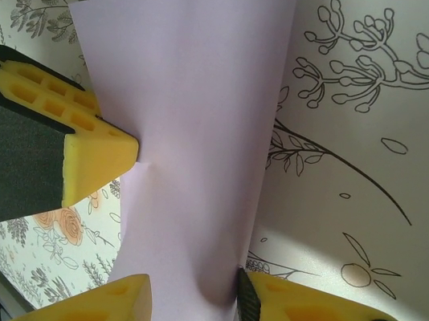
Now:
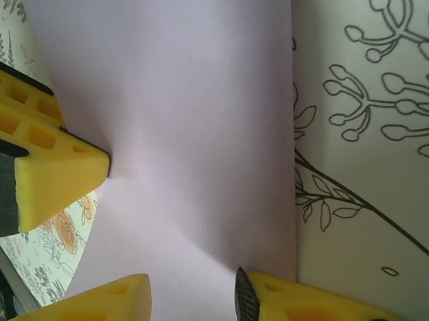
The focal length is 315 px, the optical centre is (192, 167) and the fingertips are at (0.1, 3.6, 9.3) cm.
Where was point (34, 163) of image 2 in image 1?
[80, 140]
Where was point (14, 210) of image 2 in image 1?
[59, 185]
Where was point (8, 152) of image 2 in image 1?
[60, 129]
